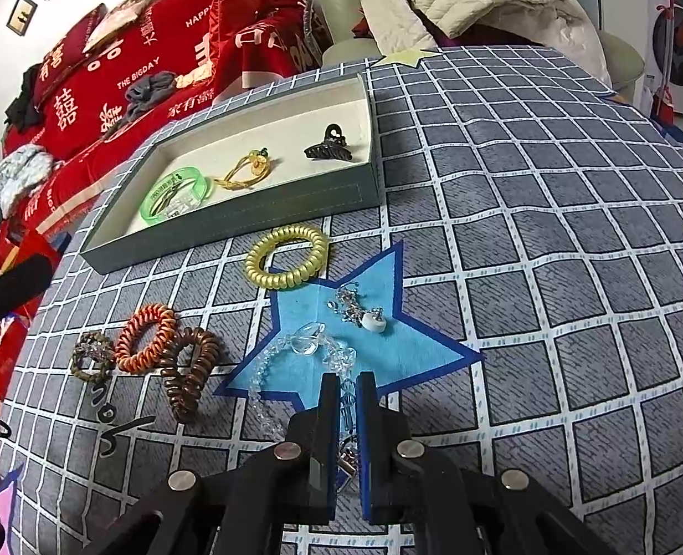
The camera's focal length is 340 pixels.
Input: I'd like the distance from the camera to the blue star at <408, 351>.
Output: 159 millimeters from the camera.
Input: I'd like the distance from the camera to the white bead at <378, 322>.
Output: 167 millimeters from the camera.
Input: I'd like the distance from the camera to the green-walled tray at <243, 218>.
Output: 240 millimeters from the camera.
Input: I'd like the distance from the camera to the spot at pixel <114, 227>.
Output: 317 millimeters from the camera.
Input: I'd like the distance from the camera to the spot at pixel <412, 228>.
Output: 211 millimeters from the camera.
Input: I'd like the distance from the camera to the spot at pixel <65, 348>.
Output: 241 millimeters from the camera.
